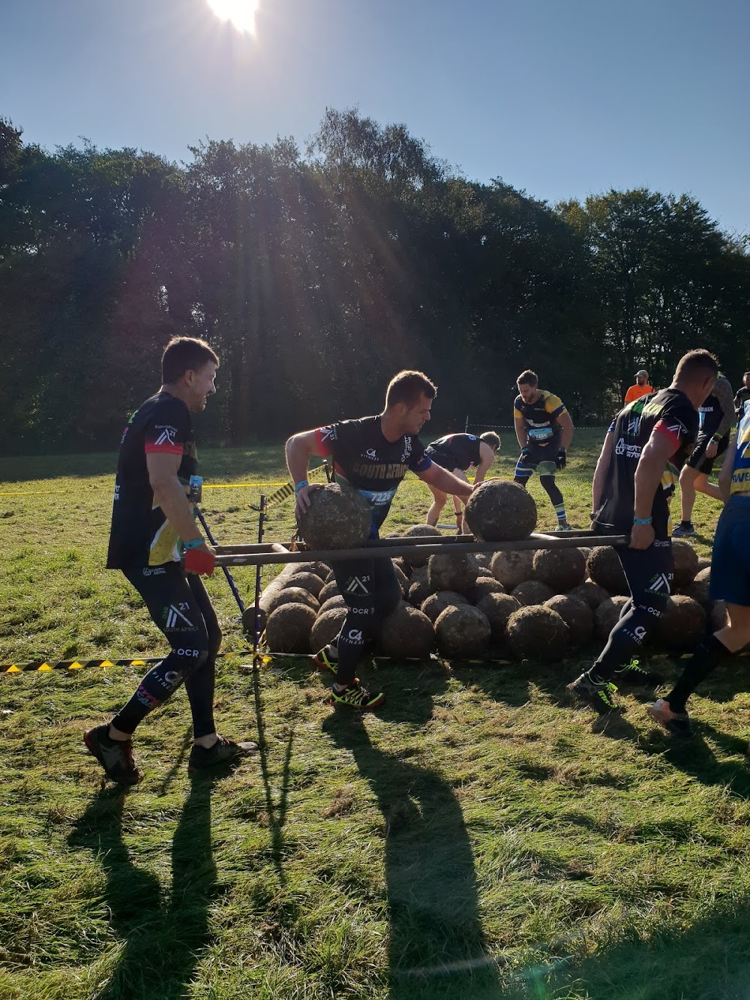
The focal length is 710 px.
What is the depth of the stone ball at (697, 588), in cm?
650.0
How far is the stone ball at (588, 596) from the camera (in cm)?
651.6
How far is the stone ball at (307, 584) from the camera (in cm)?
747.7
